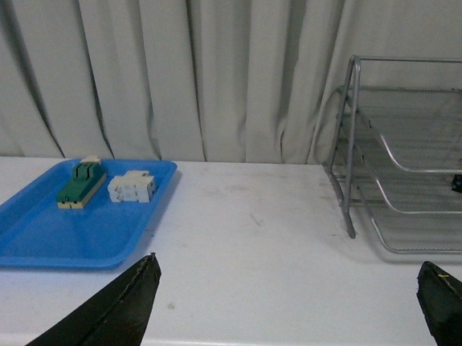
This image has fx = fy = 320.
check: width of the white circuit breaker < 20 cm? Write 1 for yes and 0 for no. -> 1
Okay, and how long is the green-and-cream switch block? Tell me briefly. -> About 11.8 cm, I think.
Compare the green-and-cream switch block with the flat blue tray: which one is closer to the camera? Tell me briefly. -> That's the flat blue tray.
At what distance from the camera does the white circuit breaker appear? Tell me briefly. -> I'd estimate 60.8 cm.
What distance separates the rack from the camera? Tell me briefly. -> The rack sits about 54.1 cm away.
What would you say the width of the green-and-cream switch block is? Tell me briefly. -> I'd say 5.7 cm.
